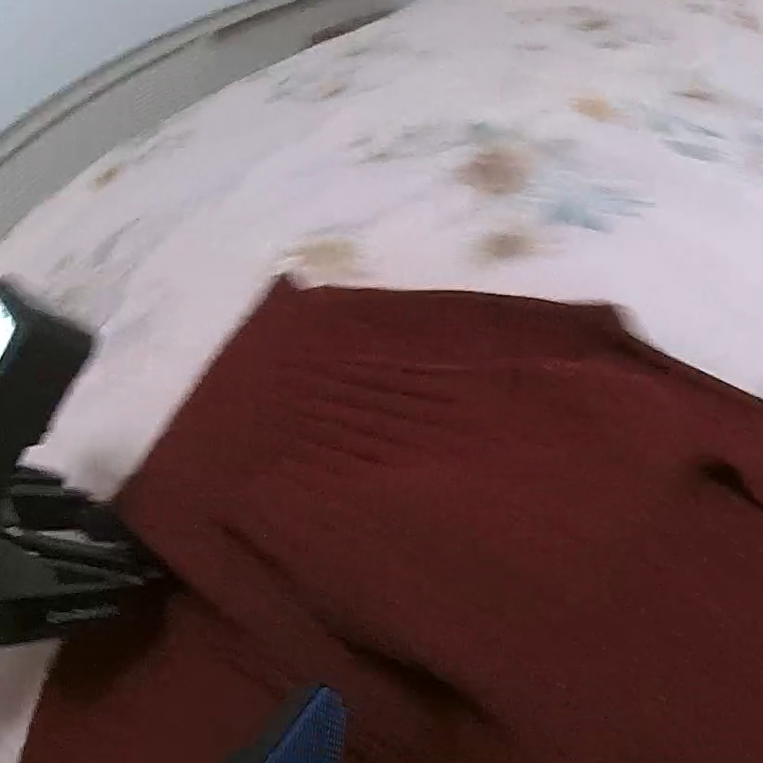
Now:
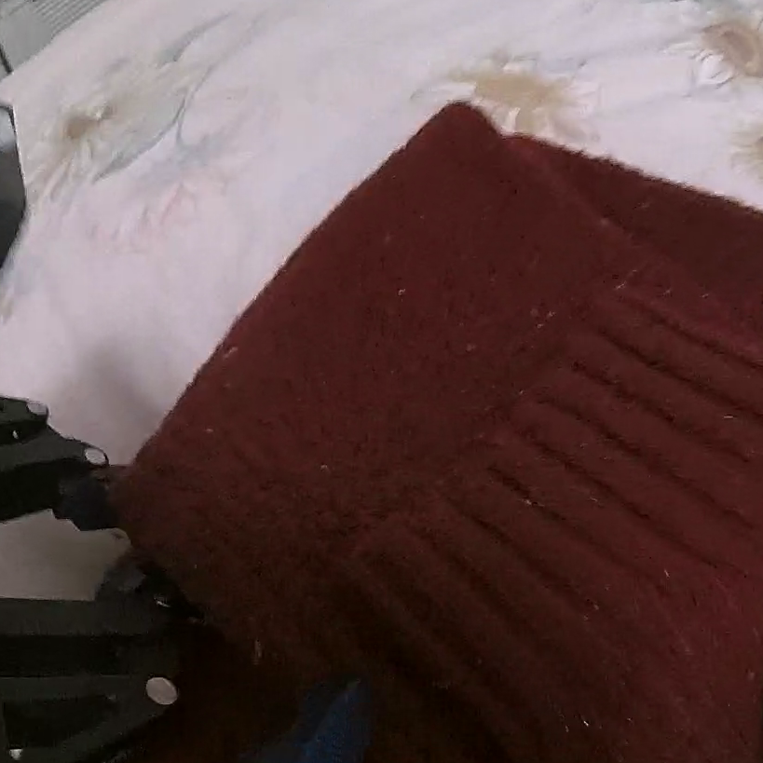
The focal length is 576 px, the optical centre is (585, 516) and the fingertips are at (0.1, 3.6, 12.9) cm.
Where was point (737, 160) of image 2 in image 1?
[472, 260]
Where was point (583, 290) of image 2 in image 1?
[339, 364]
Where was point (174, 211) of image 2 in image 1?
[127, 368]
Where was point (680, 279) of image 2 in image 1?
[402, 343]
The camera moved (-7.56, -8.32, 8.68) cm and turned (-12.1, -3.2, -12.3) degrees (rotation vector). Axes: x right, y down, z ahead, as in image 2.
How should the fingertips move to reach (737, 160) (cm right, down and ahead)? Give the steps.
Match in image 1: (472, 260)
Lens distortion: too large to triangulate
Depth by eye ≈ 20.0 cm
Right of the camera ≈ 6.3 cm
Down from the camera ≈ -14.8 cm
Offset = (right, down, depth) − fingertips = (6.3, -14.8, 20.0) − (0.1, 3.6, 12.9) = (6.2, -18.4, 7.1) cm
Would closing now pinch that exact spot? no
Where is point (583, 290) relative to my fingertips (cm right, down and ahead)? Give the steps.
Match in image 1: (339, 364)
Lens distortion: too large to triangulate
Depth by eye ≈ 14.1 cm
Right of the camera ≈ -0.1 cm
Down from the camera ≈ -5.9 cm
Offset = (right, down, depth) − fingertips = (-0.1, -5.9, 14.1) − (0.1, 3.6, 12.9) = (-0.2, -9.5, 1.2) cm
Would closing now pinch that exact spot? no
